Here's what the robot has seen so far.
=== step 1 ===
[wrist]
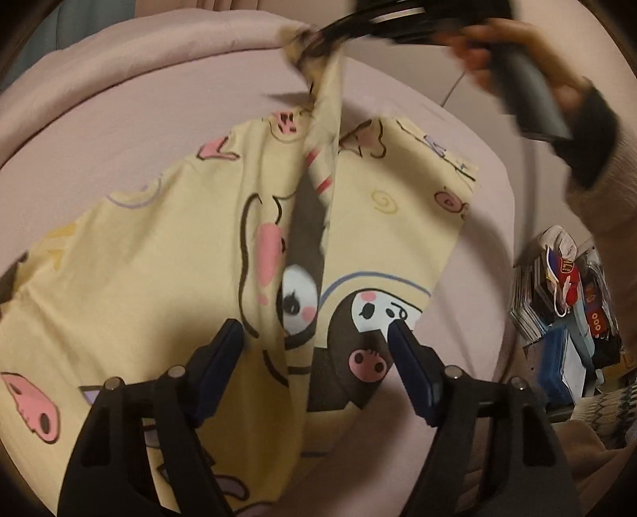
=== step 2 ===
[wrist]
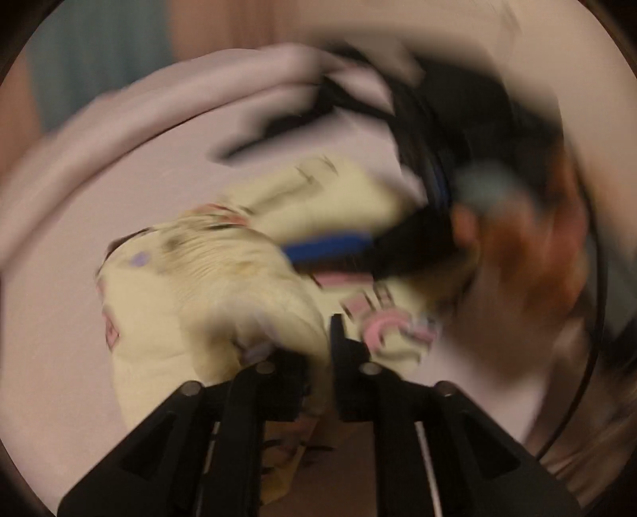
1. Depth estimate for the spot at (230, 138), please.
32.8 cm.
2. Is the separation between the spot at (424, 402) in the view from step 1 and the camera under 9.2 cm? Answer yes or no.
Yes.
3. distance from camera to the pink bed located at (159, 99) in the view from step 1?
20.6 cm.
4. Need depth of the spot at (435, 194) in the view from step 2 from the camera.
10.2 cm.
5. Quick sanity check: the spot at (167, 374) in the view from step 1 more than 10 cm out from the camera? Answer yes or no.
No.
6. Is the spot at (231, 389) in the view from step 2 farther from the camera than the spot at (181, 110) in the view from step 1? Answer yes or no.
No.
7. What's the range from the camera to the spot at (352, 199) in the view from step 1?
18.3 cm.
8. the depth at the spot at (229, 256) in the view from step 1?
13.4 cm.
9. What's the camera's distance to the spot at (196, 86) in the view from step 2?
37.9 cm.
